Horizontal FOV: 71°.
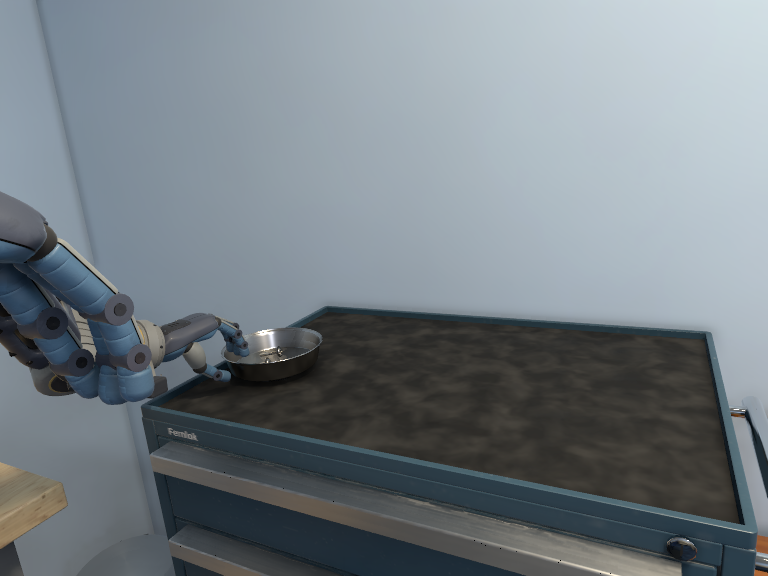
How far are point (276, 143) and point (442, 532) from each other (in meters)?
0.802

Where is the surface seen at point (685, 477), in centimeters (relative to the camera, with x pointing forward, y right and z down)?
(49.0, 27.5, 17.3)

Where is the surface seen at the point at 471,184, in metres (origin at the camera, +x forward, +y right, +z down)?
(0.903, 0.147, -0.174)

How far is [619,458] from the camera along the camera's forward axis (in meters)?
0.527

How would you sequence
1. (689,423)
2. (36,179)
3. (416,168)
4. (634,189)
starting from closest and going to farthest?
(689,423), (634,189), (416,168), (36,179)

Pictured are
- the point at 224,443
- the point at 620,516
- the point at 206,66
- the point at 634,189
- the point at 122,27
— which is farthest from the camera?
the point at 122,27

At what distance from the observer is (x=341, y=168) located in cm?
100.6

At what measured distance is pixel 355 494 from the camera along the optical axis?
55.8 cm

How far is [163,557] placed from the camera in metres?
1.273

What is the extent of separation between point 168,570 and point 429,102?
1.173 m

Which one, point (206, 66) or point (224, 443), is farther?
point (206, 66)

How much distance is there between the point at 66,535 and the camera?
137.0cm

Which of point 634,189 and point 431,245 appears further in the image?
point 431,245

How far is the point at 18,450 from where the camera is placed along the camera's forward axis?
4.122ft

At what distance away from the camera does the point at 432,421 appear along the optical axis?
0.627 meters

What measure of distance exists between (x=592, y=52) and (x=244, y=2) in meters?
0.638

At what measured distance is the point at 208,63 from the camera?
3.536ft

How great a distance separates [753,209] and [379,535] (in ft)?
2.144

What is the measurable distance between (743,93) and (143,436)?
61.29 inches

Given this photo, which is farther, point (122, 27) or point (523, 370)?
point (122, 27)

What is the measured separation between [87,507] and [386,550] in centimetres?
118.8

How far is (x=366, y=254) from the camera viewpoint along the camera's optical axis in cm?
103.0

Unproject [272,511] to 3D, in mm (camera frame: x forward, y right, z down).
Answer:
(645, -134, 268)
